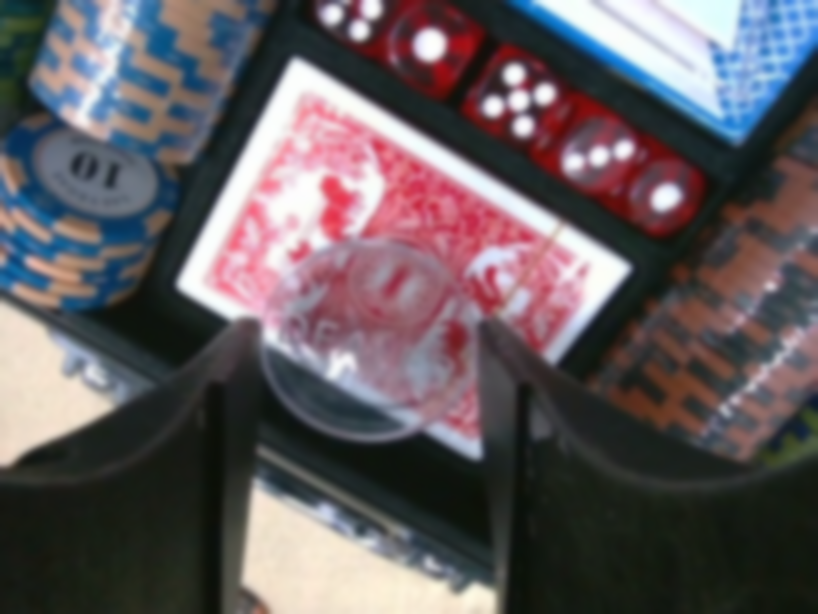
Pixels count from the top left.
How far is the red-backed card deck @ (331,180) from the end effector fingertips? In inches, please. 1.4
